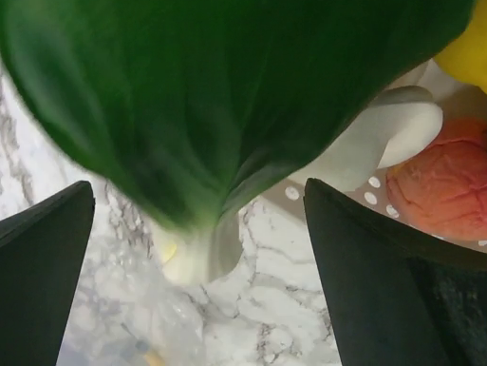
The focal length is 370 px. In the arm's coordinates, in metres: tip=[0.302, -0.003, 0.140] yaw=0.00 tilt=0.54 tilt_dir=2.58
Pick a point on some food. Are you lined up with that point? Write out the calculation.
Food: at (452, 190)
Where the gripper would land: (292, 69)
Error right in the image ≈ 0.099 m
Error up in the image ≈ -0.020 m
Image right, in the arm's axes = (cos(yaw), sin(yaw)) = (cos(0.00), sin(0.00)) = (1.000, 0.000)
Image up, in the arm's axes = (-sin(yaw), cos(yaw)) = (0.000, 1.000)
Move = error right × image right + error up × image up = 0.099 × (1.000, 0.000) + (-0.020) × (0.000, 1.000) = (0.099, -0.020) m
New position = tip + move = (0.302, -0.003) + (0.099, -0.020) = (0.401, -0.023) m
Length of the move = √(0.099² + (-0.020)²) = 0.101 m
Lined up (within 0.02 m)? 0.101 ≥ 0.02, so no
